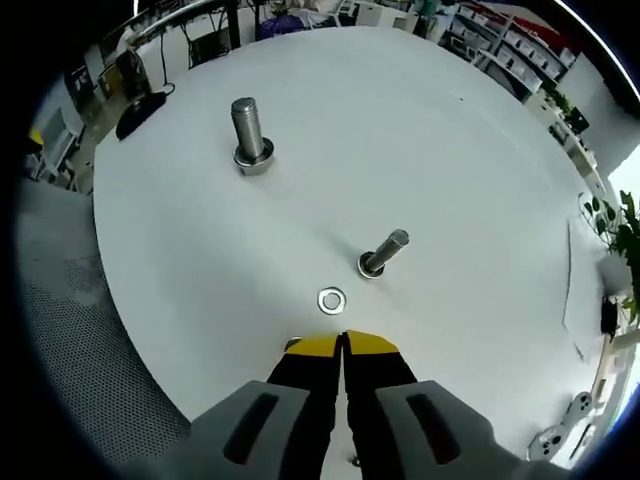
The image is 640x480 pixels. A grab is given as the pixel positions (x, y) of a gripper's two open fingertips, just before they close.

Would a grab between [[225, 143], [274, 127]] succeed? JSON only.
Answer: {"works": true}

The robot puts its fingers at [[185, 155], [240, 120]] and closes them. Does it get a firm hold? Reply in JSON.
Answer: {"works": false, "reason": "slips"}

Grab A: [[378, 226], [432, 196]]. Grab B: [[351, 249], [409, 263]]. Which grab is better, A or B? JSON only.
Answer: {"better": "B", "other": "finger_hits_object"}

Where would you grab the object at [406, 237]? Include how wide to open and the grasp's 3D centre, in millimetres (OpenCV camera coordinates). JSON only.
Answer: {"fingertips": [[344, 279], [411, 232]], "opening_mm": 55, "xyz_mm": [29, 9, 125]}

